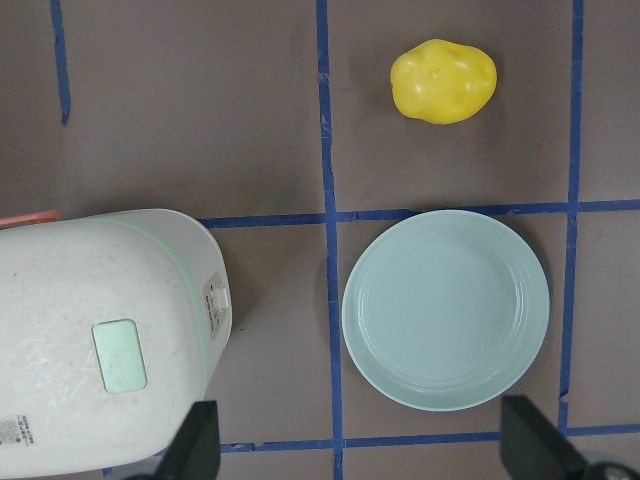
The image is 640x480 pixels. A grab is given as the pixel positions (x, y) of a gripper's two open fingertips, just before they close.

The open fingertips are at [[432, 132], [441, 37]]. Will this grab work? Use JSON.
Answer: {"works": true}

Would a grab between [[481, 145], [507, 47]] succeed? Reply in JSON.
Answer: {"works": false, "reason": "slips"}

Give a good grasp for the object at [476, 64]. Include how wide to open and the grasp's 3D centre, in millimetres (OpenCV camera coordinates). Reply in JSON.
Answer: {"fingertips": [[429, 135], [449, 35]], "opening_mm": 90, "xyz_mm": [103, -137, 420]}

